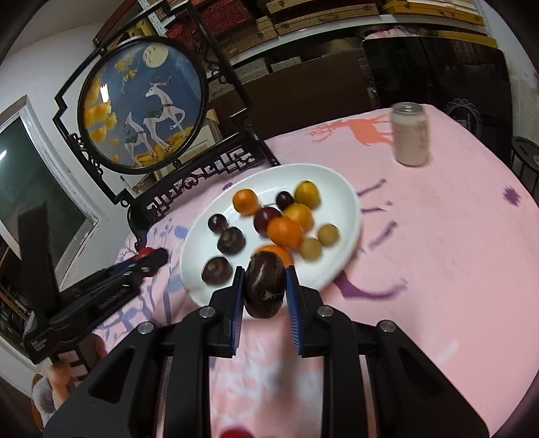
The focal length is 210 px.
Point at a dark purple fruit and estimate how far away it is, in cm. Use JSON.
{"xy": [264, 286], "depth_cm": 11.0}
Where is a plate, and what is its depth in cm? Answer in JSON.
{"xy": [339, 209], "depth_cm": 25.0}
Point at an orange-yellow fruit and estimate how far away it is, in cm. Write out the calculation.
Location: (246, 199)
Edges: (241, 189), (249, 214)
Size in pixels = sqrt((249 - 241)^2 + (214 - 189)^2) = 26 px
Real size ≈ 4.1 cm
Distance = focal length * real size / size in pixels = 210 * 4.1 / 26 = 33.1 cm
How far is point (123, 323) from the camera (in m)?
0.286
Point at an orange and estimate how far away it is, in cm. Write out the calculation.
Location: (285, 233)
Edges: (267, 227), (302, 237)
Size in pixels = sqrt((302 - 267)^2 + (237 - 227)^2) = 36 px
Real size ≈ 3.9 cm
Distance = focal length * real size / size in pixels = 210 * 3.9 / 36 = 22.8 cm
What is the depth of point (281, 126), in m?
1.045
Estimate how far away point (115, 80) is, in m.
0.262
